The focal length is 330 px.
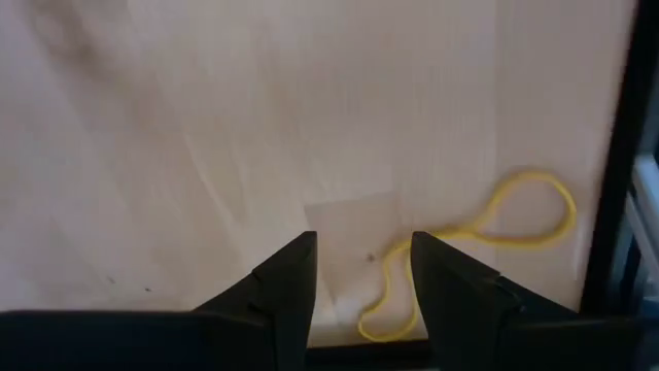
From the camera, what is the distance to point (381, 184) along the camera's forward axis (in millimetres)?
161

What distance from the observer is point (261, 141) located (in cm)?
15.4

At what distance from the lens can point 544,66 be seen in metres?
0.131

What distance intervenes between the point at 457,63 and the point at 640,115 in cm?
8.2

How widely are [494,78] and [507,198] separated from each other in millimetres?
59

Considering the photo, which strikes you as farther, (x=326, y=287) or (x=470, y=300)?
(x=326, y=287)

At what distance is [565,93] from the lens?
0.445 feet

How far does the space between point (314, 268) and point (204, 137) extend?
0.095 m

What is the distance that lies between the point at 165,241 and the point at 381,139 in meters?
0.132

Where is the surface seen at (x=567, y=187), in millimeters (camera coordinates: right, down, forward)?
(111, -1, 156)

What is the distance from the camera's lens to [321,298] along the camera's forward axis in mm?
200

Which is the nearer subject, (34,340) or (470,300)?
(34,340)

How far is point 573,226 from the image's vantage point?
0.166 m

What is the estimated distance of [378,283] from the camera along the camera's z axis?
0.192 m

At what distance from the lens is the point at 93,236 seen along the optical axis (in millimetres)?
188

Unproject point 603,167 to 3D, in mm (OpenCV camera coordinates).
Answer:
(124, -10, 151)

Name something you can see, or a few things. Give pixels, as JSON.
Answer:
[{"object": "yellow rubber band", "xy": [484, 239]}]

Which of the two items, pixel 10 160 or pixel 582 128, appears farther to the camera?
pixel 10 160
